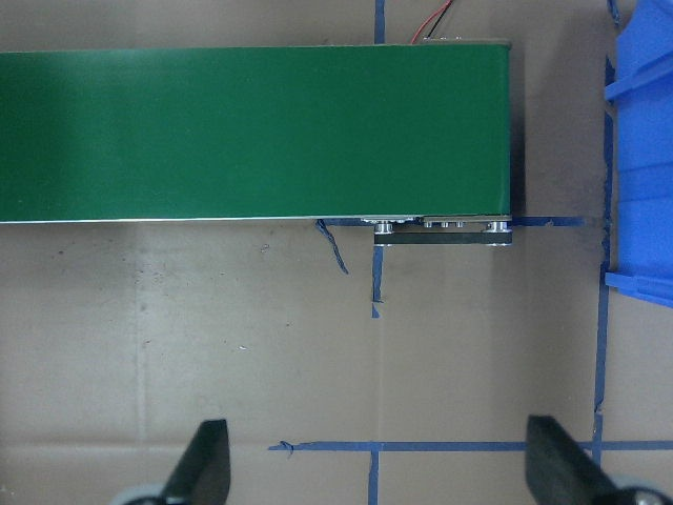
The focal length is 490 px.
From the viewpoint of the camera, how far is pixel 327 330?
1.689 ft

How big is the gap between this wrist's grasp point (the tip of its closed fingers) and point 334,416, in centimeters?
37.8

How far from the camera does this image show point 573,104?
0.503 metres

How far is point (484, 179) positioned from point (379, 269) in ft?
0.466

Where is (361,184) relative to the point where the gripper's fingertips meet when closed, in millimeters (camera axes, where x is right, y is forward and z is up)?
(8, 277, 118)

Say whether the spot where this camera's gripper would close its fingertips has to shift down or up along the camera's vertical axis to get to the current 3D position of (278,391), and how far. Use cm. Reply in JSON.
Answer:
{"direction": "down", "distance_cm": 9.0}

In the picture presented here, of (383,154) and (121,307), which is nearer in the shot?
(383,154)

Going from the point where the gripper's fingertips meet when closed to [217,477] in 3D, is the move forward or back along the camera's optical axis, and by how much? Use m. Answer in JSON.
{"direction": "back", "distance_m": 0.028}

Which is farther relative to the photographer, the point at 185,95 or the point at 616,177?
the point at 616,177

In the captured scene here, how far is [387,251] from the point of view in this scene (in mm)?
511

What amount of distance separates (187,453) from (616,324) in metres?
0.514

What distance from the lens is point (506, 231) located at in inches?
17.22

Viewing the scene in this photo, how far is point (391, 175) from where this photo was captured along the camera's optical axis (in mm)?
437

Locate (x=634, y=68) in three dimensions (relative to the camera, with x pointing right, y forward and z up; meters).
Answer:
(0.280, 0.460, 0.174)

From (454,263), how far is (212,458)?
415mm

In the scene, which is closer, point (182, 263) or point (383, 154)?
point (383, 154)

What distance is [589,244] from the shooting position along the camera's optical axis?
511mm

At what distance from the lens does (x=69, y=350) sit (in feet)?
1.690

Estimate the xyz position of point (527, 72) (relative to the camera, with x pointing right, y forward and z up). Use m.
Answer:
(0.194, 0.502, 0.185)

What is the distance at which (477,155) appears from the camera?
17.22 inches

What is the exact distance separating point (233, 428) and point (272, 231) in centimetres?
21.3

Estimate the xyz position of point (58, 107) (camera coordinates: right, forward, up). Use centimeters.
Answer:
(-25.0, 43.5, 12.9)

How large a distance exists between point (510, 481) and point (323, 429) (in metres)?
0.209

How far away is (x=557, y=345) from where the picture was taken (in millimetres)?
517

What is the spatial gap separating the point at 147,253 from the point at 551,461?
1.517ft
